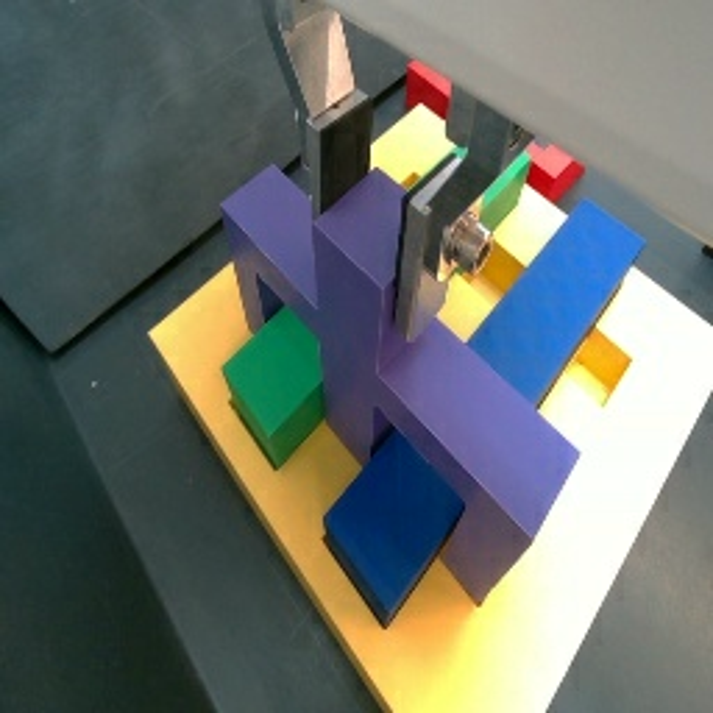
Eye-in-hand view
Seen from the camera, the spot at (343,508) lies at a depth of 17.1 centimetres.
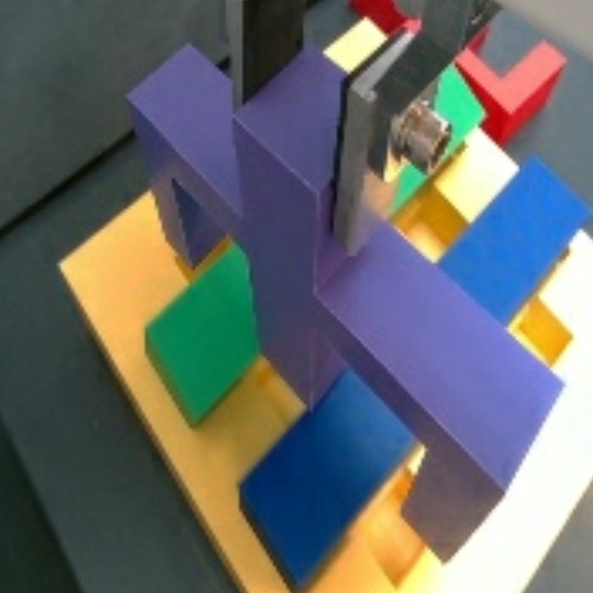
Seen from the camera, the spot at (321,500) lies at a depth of 20.4 centimetres.
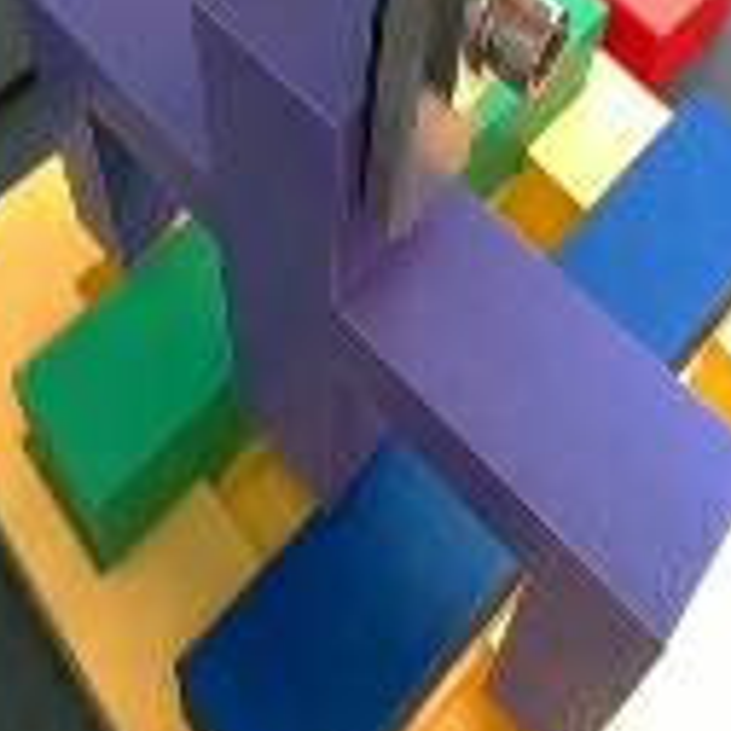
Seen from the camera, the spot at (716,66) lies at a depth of 40.1 centimetres.
